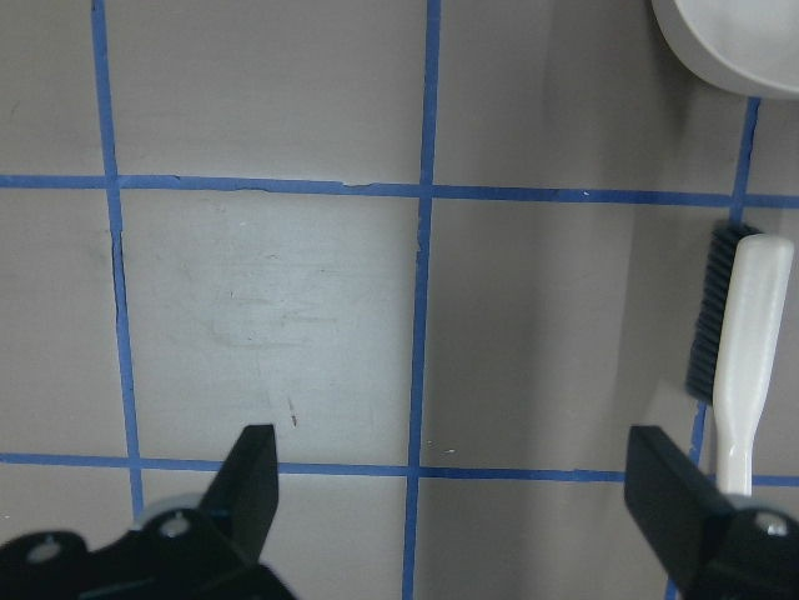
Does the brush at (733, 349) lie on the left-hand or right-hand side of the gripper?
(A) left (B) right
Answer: B
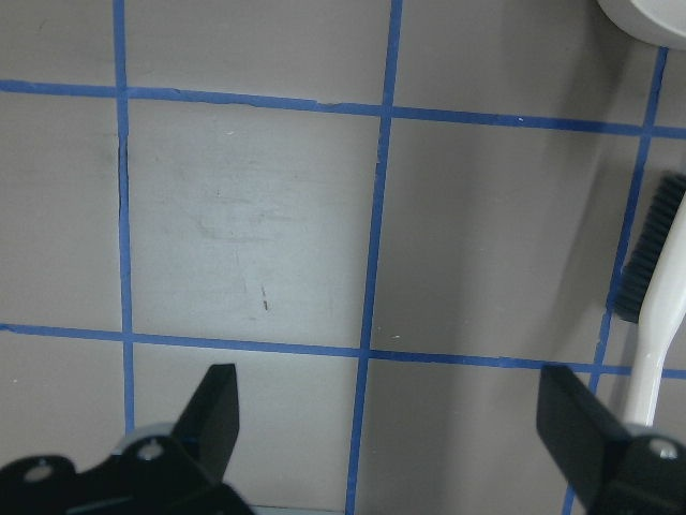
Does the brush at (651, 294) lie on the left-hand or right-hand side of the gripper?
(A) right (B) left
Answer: A
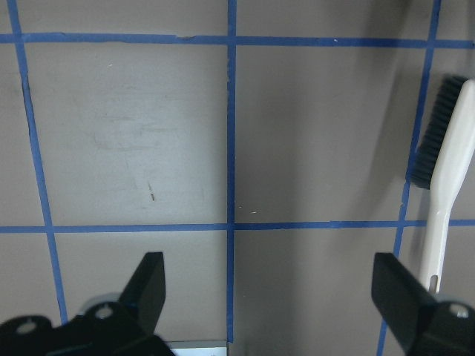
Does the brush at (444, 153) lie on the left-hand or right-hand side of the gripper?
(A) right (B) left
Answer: A
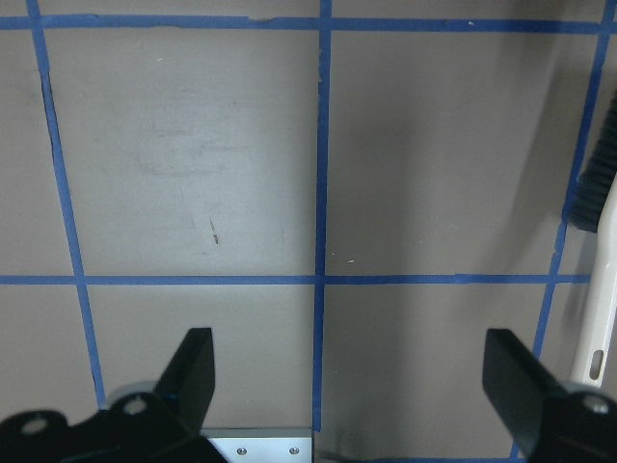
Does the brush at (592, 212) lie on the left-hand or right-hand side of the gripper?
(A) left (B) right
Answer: B
